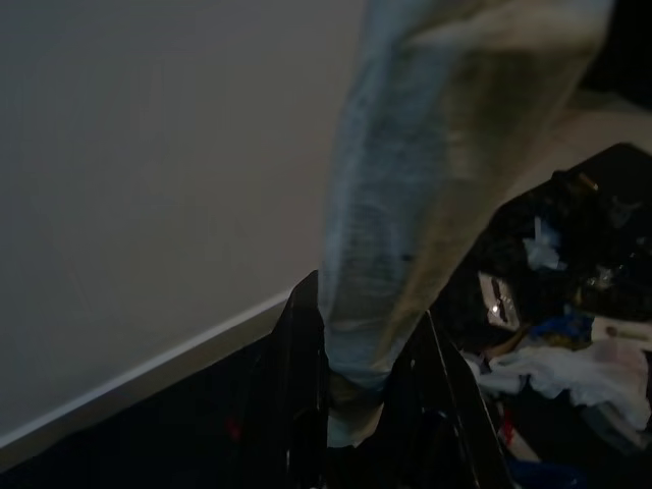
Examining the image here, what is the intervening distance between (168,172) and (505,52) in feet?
1.43

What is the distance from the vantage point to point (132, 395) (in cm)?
68.8

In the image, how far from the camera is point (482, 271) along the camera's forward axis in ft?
2.69

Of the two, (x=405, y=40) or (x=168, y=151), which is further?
(x=168, y=151)

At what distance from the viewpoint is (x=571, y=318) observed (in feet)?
2.33

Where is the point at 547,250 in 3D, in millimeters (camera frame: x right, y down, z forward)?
(436, 12, 799)

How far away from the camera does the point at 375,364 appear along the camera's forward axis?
6.8cm

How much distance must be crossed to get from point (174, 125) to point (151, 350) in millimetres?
399

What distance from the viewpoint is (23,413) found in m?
0.58

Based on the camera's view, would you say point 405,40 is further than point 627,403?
No

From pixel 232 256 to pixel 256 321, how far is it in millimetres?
189

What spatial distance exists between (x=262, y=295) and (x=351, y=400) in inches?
25.23

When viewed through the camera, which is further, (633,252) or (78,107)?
(633,252)

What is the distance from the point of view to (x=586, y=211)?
2.490ft

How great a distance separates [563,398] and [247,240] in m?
0.56

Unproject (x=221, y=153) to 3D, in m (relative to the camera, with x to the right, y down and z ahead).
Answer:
(-0.117, -0.101, 0.455)

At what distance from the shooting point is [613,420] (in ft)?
1.96

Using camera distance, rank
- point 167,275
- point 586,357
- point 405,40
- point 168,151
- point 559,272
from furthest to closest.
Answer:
1. point 559,272
2. point 586,357
3. point 167,275
4. point 168,151
5. point 405,40

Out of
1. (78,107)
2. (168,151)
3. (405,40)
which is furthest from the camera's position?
(168,151)

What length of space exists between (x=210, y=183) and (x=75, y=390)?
0.41 metres

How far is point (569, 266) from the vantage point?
2.445ft

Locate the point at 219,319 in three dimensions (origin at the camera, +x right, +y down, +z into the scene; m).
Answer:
(-0.180, 0.127, 0.686)

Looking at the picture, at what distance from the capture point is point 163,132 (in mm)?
403
